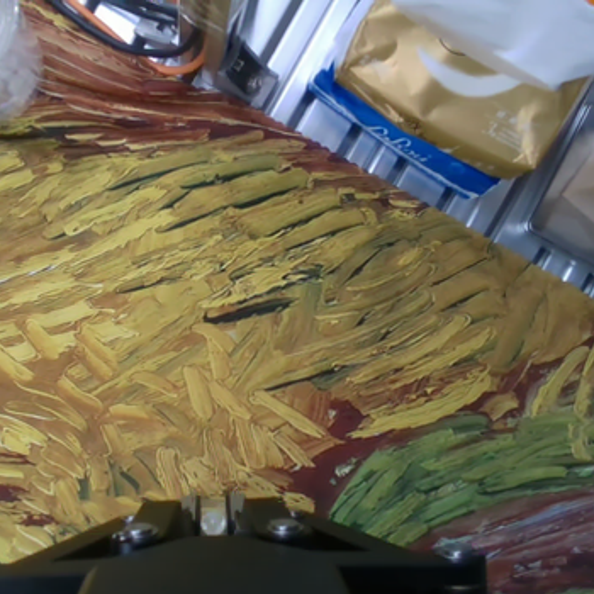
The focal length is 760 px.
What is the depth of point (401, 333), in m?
0.538
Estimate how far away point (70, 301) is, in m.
0.522
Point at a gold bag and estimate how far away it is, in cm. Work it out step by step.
Position in the image: (489, 119)
Edge pixels: (348, 50), (556, 135)
Apparent size = sqrt((556 - 348)^2 + (135 - 50)^2) = 225 px
Physical size: about 13.3 cm
Depth = focal length * physical size / apparent size = 760 * 13.3 / 225 = 44.9 cm
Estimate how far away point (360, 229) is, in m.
0.535
